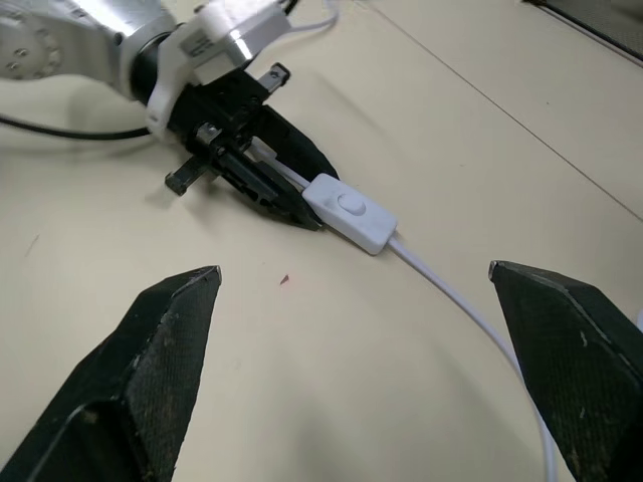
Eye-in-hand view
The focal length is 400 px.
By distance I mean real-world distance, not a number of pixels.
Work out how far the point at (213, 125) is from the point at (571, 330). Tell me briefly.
It's about 20.5 centimeters.
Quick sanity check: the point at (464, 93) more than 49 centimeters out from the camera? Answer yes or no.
no
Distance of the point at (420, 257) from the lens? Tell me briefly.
Somewhere near 24.3 centimeters.
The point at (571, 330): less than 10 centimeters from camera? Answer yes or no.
yes
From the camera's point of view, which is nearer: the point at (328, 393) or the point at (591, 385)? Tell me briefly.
Closer: the point at (591, 385)
